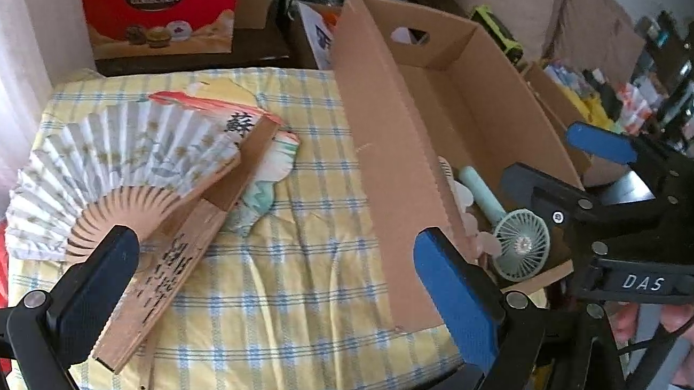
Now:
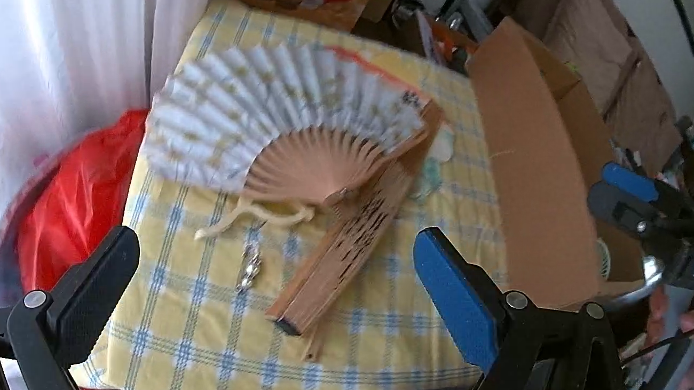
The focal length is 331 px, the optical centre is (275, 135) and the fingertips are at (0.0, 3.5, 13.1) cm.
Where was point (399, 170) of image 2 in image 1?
[208, 208]
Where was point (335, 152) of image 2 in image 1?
[132, 208]
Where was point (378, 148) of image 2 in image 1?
[173, 194]
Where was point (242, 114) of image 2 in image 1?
[63, 192]
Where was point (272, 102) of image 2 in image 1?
[87, 173]
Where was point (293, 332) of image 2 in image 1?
[109, 368]
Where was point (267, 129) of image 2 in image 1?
[80, 201]
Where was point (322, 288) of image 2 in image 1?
[127, 333]
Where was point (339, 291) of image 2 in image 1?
[143, 334]
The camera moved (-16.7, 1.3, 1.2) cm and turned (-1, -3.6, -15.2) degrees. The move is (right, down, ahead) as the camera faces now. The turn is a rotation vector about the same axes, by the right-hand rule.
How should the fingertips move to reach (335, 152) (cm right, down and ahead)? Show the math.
In image 1: (132, 208)
Lens distortion: too large to triangulate
Depth by eye ≈ 25.7 cm
Right of the camera = (x − centre x) × depth / focal length = (335 − 275) × 25.7 / 331 = 4.7 cm
Down from the camera = (y − centre y) × depth / focal length = (152 − 135) × 25.7 / 331 = 1.3 cm
Offset = (right, down, depth) − fingertips = (4.7, 1.3, 25.7) − (0.0, 3.5, 13.1) = (4.7, -2.2, 12.6) cm
Would closing now pinch that exact spot? no
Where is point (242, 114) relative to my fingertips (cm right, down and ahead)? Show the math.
In image 1: (63, 192)
Lens distortion: too large to triangulate
Depth by eye ≈ 27.2 cm
Right of the camera = (x − centre x) × depth / focal length = (242 − 275) × 27.2 / 331 = -2.7 cm
Down from the camera = (y − centre y) × depth / focal length = (114 − 135) × 27.2 / 331 = -1.7 cm
Offset = (right, down, depth) − fingertips = (-2.7, -1.7, 27.2) − (0.0, 3.5, 13.1) = (-2.7, -5.2, 14.1) cm
Would closing now pinch that exact spot? no
